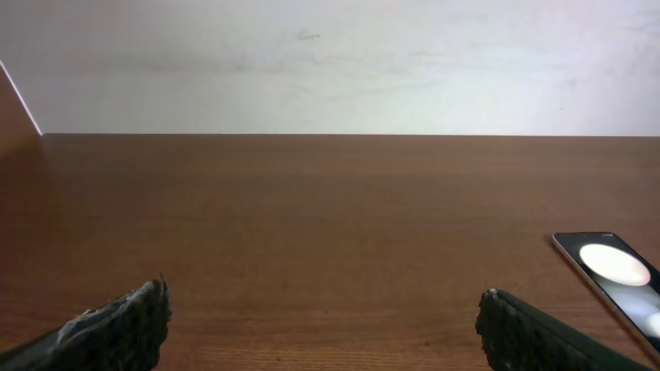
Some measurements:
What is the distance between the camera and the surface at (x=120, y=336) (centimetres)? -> Around 7.4 centimetres.
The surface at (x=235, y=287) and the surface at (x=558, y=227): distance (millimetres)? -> About 371 millimetres.
